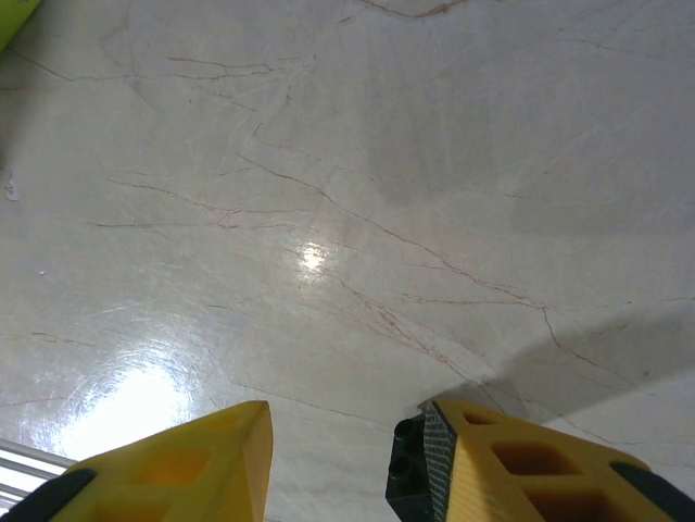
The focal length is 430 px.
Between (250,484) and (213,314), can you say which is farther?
(213,314)

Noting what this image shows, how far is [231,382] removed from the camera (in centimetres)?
17.9

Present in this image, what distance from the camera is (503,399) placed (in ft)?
0.497

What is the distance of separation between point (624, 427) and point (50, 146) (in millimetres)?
219

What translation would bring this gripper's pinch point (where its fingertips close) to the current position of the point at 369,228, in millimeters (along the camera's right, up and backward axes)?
(7, 45, -39)

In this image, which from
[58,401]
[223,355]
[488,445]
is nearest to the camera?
[488,445]

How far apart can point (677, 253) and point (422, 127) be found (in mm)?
77

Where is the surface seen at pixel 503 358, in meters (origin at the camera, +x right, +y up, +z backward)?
(0.054, -0.032, -0.143)

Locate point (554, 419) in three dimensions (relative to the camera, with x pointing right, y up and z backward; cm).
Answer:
(7.5, -5.6, -15.0)

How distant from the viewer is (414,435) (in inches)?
6.04

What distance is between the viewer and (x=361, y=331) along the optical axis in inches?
5.95

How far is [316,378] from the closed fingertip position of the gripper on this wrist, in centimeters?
7.6

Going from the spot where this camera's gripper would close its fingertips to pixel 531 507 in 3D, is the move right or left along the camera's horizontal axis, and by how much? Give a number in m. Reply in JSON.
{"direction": "right", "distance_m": 0.022}

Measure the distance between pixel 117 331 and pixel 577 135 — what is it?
182 mm

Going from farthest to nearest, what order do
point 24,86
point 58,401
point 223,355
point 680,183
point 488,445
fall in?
point 58,401
point 223,355
point 24,86
point 680,183
point 488,445

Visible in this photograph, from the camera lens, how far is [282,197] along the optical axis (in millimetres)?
134

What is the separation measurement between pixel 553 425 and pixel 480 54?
4.98 inches

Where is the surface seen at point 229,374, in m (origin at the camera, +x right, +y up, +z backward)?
(-0.047, -0.047, -0.177)

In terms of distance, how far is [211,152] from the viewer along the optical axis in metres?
0.132

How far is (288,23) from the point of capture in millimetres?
110

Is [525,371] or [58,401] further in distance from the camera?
[58,401]

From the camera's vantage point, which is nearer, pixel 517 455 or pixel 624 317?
pixel 517 455

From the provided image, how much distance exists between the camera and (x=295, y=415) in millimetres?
180

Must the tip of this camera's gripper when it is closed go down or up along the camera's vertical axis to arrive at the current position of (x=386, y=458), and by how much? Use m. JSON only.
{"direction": "down", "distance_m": 0.048}

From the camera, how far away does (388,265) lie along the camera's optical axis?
13.7 centimetres
